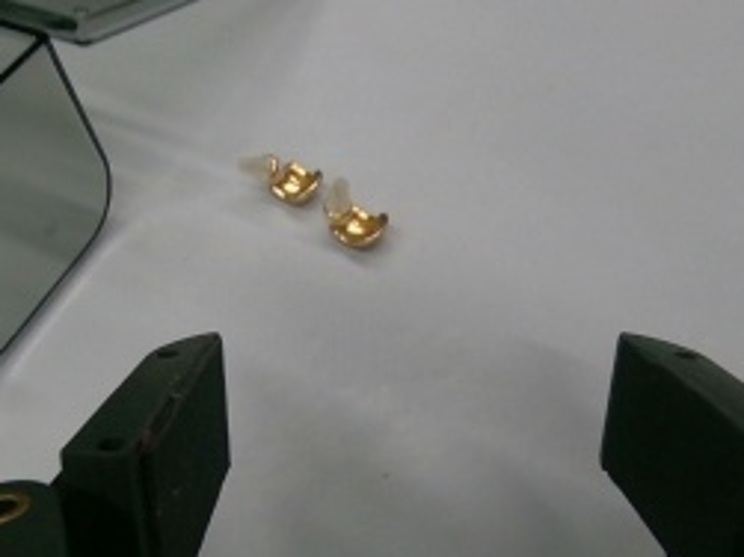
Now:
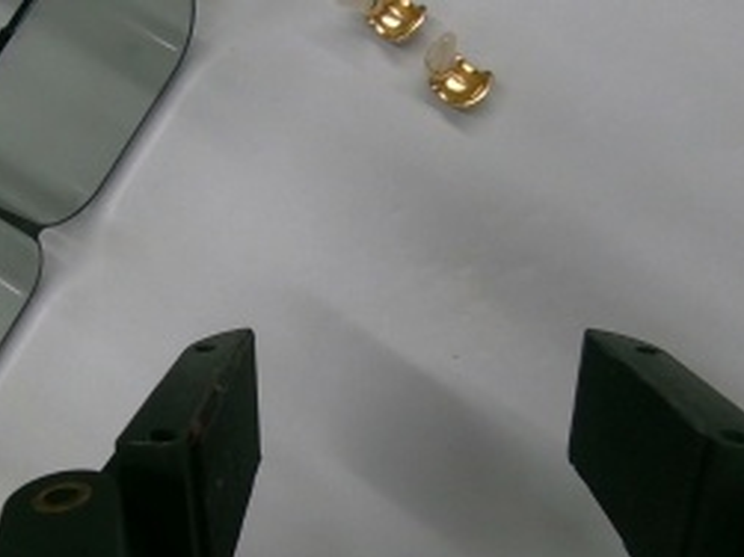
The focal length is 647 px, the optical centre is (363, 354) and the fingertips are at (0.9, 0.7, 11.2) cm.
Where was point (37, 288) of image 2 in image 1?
out of view
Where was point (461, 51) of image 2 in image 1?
[356, 201]
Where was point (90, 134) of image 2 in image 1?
out of view
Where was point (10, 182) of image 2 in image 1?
out of view
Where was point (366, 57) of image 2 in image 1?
[271, 219]
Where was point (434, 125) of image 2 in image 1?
[338, 266]
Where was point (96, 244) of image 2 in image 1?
out of view
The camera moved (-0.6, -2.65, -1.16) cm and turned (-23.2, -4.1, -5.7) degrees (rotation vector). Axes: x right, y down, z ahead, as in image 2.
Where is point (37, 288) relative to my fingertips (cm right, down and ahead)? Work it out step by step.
Same point in image 1: out of view, so can't triangulate
Depth by eye: about 14.0 cm
Right of the camera = (x - centre x) * depth / focal length = (37 - 363) * 14.0 / 647 = -7.1 cm
Down from the camera = (y - centre y) * depth / focal length = (288 - 354) * 14.0 / 647 = -1.4 cm
From the fingertips = (right, down, depth) - fingertips = (-7.1, -1.4, 14.0) - (0.9, 0.7, 11.2) = (-8.0, -2.1, 2.8) cm
Between the fingers? no
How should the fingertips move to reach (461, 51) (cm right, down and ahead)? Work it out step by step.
Same point in image 1: (356, 201)
Lens distortion: small
Corrected for the turn = (356, 201) rotated by (23.2, 4.1, 5.7) degrees = (440, -123)
Shift in y = -123 - 51 = -174 px
Pixels from centre = -123 - 354 = -477 px
Depth = (focal length * move down - pixels from centre * move ahead) / shift = (647 * (-2.65) - (-477) * (-1.16)) / (-174) = (-1714.55 - 553.32) / (-174) = -2267.87 / (-174) = 13.0 cm
Right of the camera = (x - centre x) * depth / focal length = (461 - 363) * 13.0 / 647 = 2.0 cm
Down from the camera = (y - centre y) * depth / focal length = (51 - 354) * 13.0 / 647 = -6.1 cm
From the fingertips = (right, down, depth) - fingertips = (2.0, -6.1, 13.0) - (0.9, 0.7, 11.2) = (1.1, -6.8, 1.8) cm
Between the fingers? no
